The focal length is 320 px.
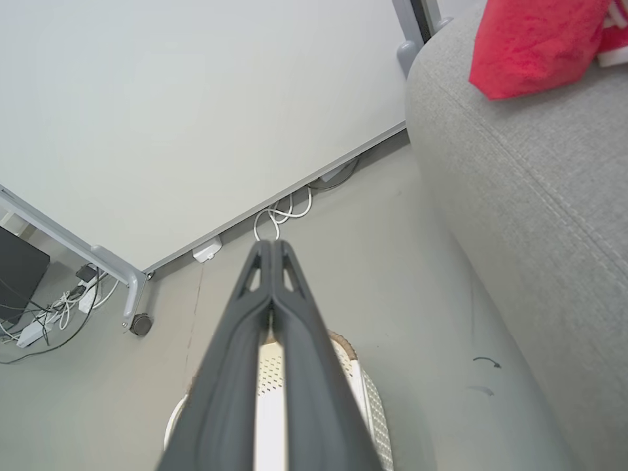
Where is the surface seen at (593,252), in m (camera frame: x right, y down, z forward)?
(0.154, 0.010, 0.190)

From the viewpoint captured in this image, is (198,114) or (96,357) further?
(96,357)

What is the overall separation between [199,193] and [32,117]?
395 mm

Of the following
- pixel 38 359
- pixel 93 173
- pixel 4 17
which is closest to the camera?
pixel 4 17

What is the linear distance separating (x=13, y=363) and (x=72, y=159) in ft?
3.962

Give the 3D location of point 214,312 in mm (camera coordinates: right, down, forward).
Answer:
(-260, 200, 804)

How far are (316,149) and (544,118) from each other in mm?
578

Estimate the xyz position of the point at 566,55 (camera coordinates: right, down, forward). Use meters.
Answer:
(0.156, -0.111, 0.207)

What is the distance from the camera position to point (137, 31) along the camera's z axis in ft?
1.771

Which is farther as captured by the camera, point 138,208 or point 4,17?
point 138,208

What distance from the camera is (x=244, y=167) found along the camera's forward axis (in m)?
0.778

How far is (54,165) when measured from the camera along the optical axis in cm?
67.7

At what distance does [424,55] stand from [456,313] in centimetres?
38.0

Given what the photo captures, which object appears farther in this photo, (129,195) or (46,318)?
(46,318)

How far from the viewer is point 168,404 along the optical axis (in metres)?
0.693

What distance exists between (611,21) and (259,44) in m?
0.550

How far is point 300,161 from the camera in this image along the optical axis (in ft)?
2.603

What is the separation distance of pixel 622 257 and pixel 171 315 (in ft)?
3.077

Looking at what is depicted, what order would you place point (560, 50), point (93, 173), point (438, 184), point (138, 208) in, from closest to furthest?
point (560, 50), point (438, 184), point (93, 173), point (138, 208)

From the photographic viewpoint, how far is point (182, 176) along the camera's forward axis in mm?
762

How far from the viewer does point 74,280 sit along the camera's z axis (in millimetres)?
1449

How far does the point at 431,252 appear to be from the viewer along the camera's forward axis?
0.622m

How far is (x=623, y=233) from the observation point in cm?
18.0
